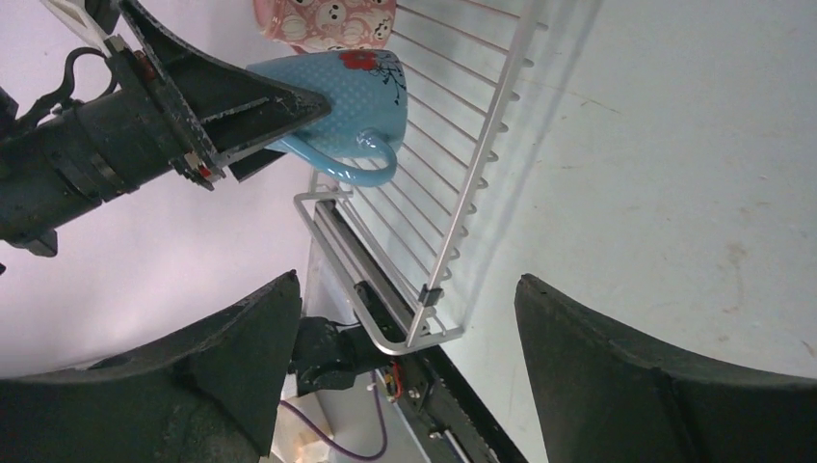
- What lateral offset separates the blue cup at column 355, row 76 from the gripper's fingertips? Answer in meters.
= left: 0.036
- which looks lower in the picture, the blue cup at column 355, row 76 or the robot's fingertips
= the robot's fingertips
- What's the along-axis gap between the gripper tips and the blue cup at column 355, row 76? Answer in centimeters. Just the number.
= 17.7
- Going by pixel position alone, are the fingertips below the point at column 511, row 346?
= no
